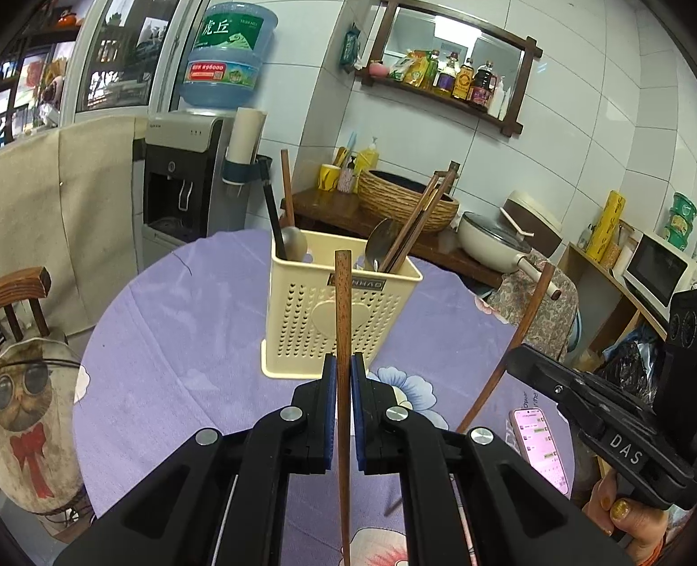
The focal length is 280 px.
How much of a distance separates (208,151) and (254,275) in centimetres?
46.3

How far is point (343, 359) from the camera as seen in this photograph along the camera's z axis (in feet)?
0.373

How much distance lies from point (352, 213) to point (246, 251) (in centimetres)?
51.0

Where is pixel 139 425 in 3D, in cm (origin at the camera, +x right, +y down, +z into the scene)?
(-20.3, 13.7, 18.1)

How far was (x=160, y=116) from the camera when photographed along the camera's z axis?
1.960 feet

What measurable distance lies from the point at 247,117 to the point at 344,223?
449 millimetres

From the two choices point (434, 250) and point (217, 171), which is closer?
point (217, 171)

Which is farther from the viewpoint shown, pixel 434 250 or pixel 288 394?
pixel 434 250

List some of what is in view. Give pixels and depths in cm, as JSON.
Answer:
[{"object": "counter", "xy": [166, 347], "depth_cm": 27.1}, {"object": "cream utensil holder", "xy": [309, 315], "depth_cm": 25.2}]

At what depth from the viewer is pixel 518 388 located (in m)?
0.373

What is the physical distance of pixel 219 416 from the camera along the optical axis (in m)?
0.229

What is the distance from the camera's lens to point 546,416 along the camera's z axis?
332 millimetres

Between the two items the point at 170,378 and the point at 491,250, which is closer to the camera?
the point at 170,378

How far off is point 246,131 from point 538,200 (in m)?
1.259

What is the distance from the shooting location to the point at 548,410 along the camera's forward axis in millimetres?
343

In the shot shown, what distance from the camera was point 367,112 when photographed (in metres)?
1.077

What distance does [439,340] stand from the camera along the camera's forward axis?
1.420 feet

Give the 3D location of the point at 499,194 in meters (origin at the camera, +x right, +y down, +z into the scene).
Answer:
(0.699, -0.416, 1.092)
